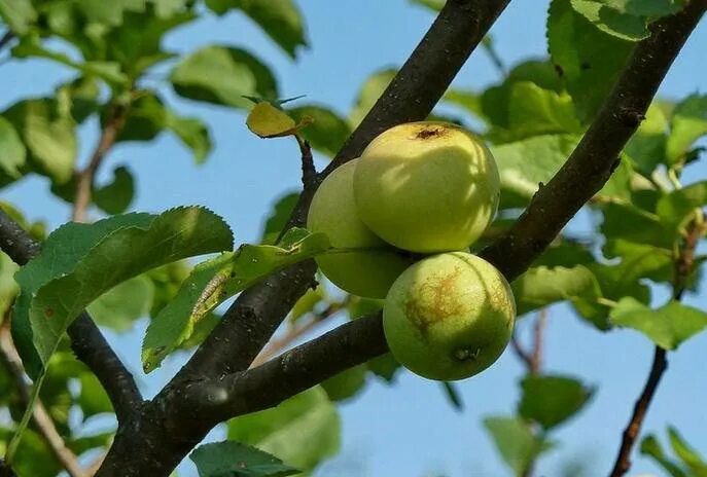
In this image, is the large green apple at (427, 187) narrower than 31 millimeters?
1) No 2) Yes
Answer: 1
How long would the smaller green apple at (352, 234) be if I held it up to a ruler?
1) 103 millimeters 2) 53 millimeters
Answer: 2
